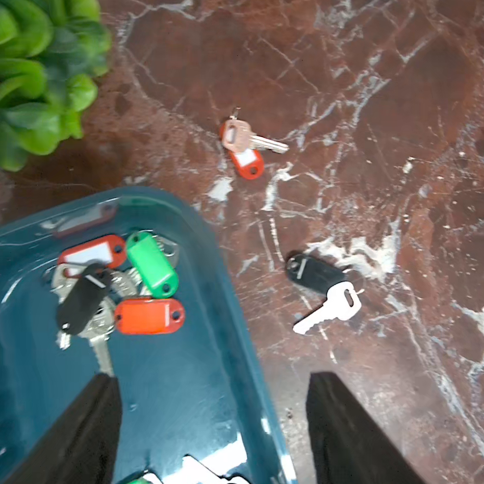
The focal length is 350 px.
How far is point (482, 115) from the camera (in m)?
0.306
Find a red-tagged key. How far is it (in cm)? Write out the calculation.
Location: (143, 317)
Endpoints: (114, 316), (185, 316)
Size in pixels = 185 - 114 = 71 px
Actual size: about 4.9 cm
Depth = focal length * actual size / size in pixels = 350 * 4.9 / 71 = 24.2 cm
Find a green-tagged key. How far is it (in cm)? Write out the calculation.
Location: (150, 263)
Endpoints: (132, 234), (172, 295)
Size in pixels = sqrt((172 - 132)^2 + (295 - 234)^2) = 73 px
Actual size: about 5.0 cm
Depth = focal length * actual size / size in pixels = 350 * 5.0 / 73 = 24.0 cm
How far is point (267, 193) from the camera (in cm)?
27.4
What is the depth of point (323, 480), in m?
0.084
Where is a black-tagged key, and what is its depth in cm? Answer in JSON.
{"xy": [81, 304], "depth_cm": 24.0}
